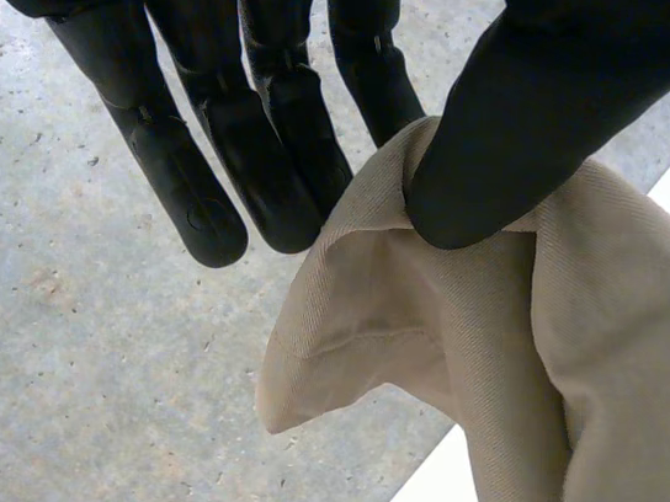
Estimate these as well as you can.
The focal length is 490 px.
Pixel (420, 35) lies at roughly 26.2 in from the camera.
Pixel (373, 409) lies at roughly 21.3 in from the camera.
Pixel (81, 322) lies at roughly 19.2 in from the camera.
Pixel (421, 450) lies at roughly 21.5 in from the camera.
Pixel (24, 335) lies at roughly 18.6 in from the camera.
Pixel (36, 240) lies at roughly 19.4 in from the camera.
